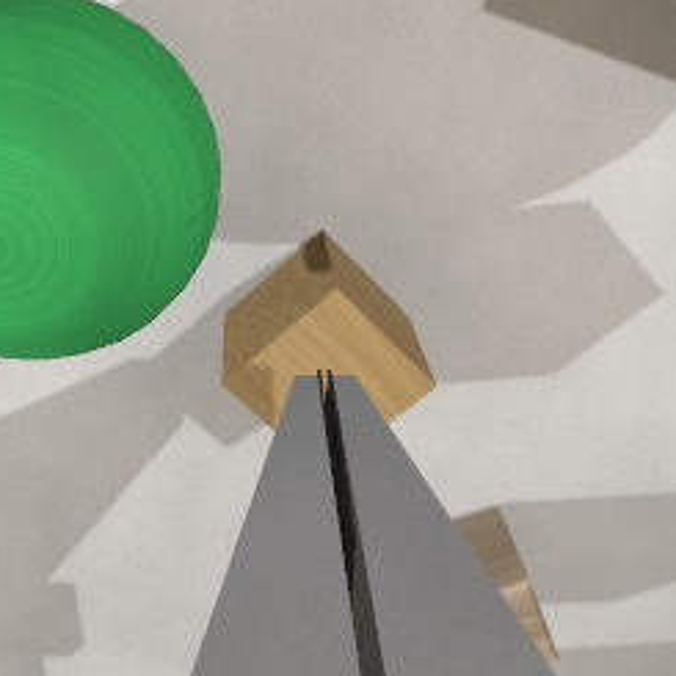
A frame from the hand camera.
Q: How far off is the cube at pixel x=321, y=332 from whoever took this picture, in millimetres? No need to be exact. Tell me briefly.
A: Around 145mm.
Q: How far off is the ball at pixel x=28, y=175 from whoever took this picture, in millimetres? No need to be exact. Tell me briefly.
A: Around 99mm.
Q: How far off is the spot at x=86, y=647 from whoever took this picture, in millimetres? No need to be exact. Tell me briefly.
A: Around 214mm.
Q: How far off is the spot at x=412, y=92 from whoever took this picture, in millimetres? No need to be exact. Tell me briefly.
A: Around 153mm.
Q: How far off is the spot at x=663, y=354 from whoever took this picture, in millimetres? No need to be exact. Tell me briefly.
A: Around 188mm.
